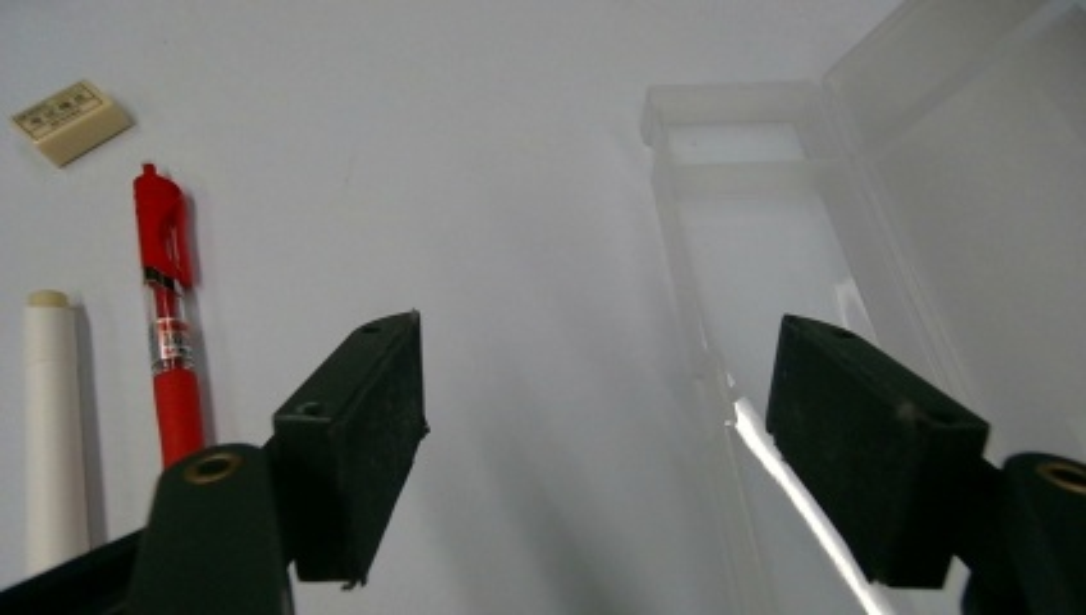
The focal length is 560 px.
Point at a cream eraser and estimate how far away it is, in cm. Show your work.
Position in the image: (78, 119)
Edges: (57, 94), (88, 150)
Size in the image = √((88 − 57)² + (150 − 94)²) = 64 px
Physical size ≈ 2.4 cm
Depth = focal length × physical size ÷ size in the image = 560 × 2.4 ÷ 64 = 21.0 cm
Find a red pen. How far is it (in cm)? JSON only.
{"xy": [160, 198], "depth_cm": 20.2}
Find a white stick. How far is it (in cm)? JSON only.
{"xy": [57, 541], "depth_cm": 14.8}
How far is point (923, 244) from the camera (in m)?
0.203
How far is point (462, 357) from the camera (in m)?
0.186
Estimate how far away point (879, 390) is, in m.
0.074
